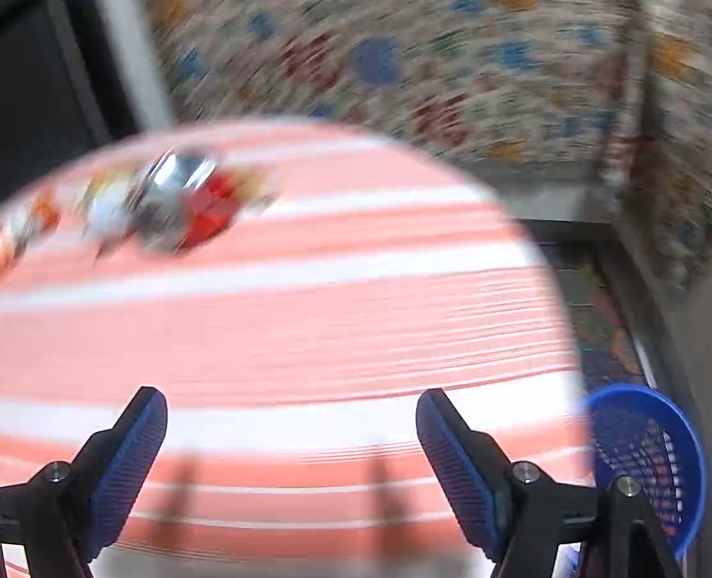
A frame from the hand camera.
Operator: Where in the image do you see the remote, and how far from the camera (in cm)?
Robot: Not in view
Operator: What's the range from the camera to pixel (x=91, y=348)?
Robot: Approx. 21.6 cm
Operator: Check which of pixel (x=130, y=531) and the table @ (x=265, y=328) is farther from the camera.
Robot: The table @ (x=265, y=328)
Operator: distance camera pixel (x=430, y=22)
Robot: Approx. 55.4 cm
